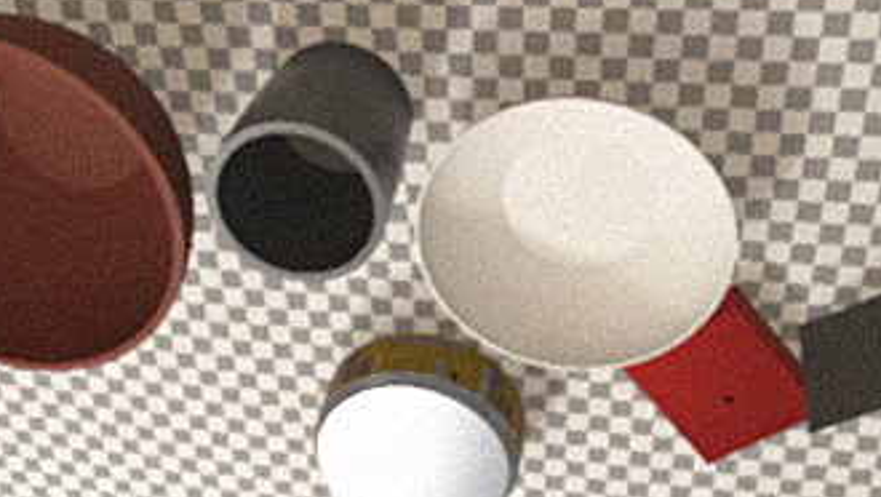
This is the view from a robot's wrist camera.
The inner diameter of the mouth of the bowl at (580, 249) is 10.9 cm.
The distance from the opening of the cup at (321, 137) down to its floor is 6.4 cm.
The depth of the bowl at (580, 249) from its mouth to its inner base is 2.9 cm.
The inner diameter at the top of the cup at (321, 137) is 5.3 cm.
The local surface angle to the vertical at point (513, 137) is 55 deg.
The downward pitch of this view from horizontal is 56 deg.
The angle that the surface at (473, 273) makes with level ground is 44 deg.
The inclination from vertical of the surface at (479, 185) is 55 deg.
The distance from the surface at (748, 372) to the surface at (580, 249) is 7.9 cm.
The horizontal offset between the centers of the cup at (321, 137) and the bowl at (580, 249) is 9.3 cm.
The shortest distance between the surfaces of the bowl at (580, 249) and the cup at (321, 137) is 0.8 cm.
